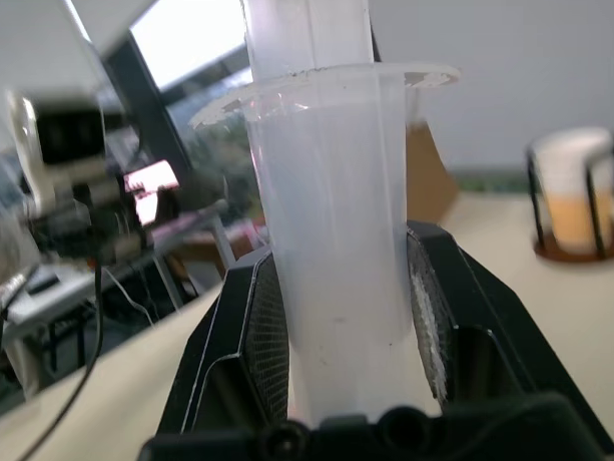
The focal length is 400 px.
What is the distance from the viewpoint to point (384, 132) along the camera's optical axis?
0.267 ft

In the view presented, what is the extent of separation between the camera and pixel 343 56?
8.4 centimetres

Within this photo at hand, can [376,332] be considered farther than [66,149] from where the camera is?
No

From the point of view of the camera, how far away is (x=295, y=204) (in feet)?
0.280

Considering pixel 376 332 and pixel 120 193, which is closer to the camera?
pixel 376 332

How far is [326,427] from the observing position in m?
0.057

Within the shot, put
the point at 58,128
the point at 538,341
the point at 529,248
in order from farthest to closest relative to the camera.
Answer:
1. the point at 529,248
2. the point at 58,128
3. the point at 538,341

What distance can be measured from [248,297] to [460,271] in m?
0.039

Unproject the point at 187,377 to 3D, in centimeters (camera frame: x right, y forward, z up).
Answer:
(-1.9, 6.1, -2.3)

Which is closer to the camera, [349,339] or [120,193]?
[349,339]

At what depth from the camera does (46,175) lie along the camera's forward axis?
0.228 metres

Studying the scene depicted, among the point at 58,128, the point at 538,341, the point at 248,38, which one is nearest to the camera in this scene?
the point at 538,341

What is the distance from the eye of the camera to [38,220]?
0.745 ft

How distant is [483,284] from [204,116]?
69 mm

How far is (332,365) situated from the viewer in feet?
0.313

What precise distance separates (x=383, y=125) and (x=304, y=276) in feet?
0.119

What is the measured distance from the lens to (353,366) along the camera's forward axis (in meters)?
0.095

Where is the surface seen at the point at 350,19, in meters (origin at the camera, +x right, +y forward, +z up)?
(0.009, 0.083, 0.044)

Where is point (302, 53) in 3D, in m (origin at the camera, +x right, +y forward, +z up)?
(-0.001, 0.083, 0.037)

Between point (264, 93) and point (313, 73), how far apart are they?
11 mm

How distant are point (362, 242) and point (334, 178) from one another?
1.5 cm

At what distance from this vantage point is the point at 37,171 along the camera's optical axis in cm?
22.7

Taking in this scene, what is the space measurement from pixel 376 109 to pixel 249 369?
2.16 inches
